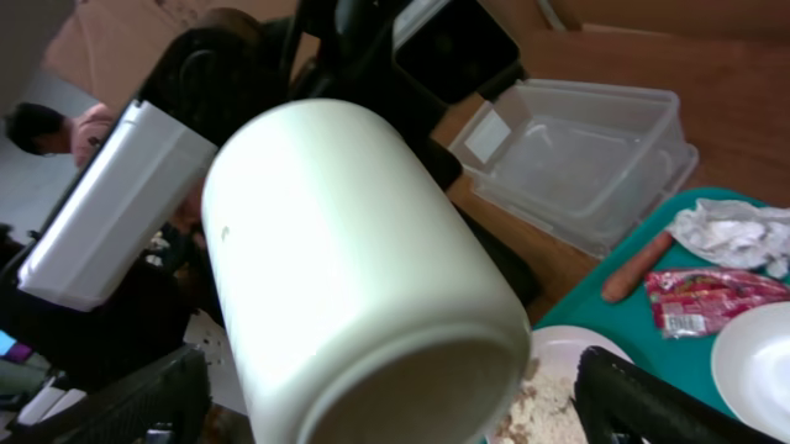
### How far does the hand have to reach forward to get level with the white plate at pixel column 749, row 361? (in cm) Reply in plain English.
The approach depth from the fingertips to the white plate at pixel column 749, row 361 is about 18.2cm.

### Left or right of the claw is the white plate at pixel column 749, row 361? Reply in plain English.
In this image, the white plate at pixel column 749, row 361 sits on the gripper's right.

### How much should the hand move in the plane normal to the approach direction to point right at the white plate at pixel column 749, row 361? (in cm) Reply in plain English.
The alignment correction needed for the white plate at pixel column 749, row 361 in the tool frame is 29.7cm right and 17.3cm down.

